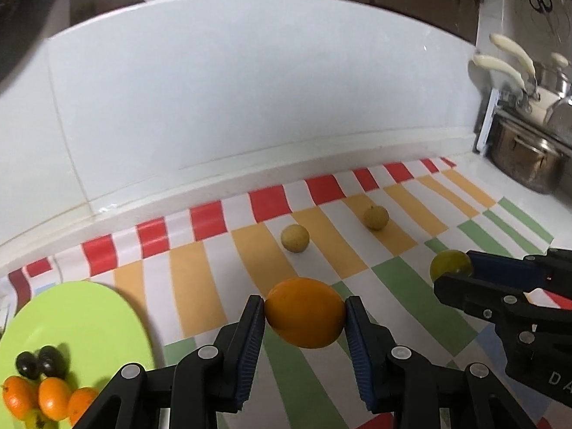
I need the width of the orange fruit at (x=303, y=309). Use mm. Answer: About 36 millimetres
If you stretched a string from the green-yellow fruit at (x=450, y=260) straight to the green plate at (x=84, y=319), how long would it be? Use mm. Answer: About 293 millimetres
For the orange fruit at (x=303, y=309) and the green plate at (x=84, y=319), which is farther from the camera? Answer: The green plate
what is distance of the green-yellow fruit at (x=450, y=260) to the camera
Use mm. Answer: About 147 millimetres
